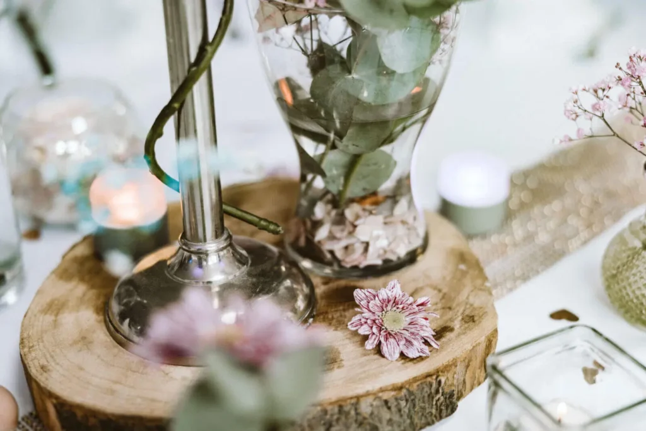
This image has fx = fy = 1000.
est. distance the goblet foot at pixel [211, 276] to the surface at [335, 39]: 4.9 inches
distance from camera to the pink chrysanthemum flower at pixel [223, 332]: 17.2 inches
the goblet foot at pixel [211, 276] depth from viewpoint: 18.5 inches
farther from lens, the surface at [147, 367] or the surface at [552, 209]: the surface at [552, 209]
